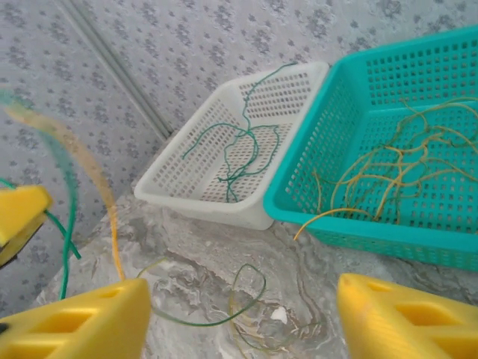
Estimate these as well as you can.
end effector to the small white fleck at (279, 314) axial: 17.6 centimetres
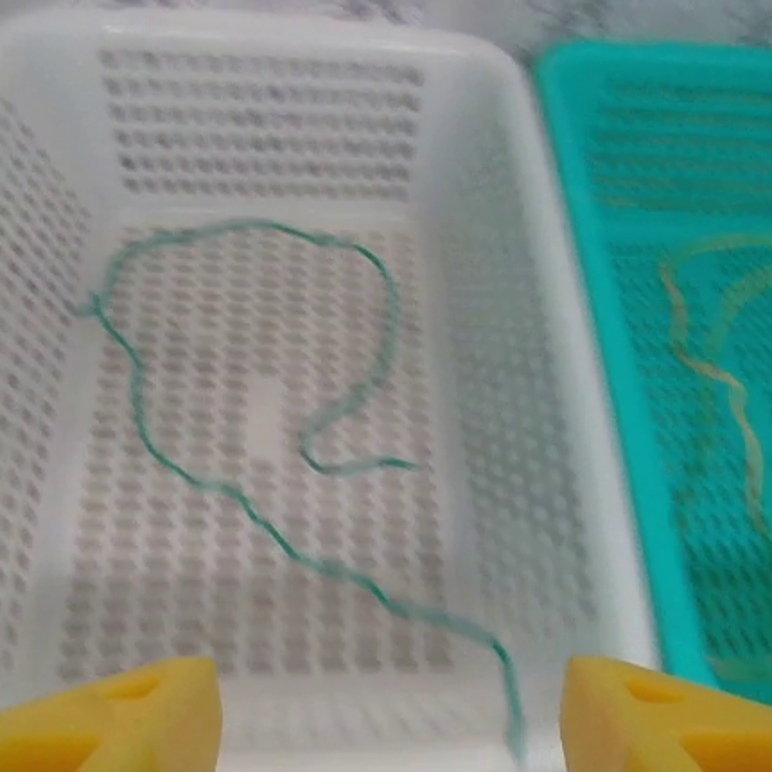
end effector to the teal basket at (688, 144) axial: 38.0 centimetres
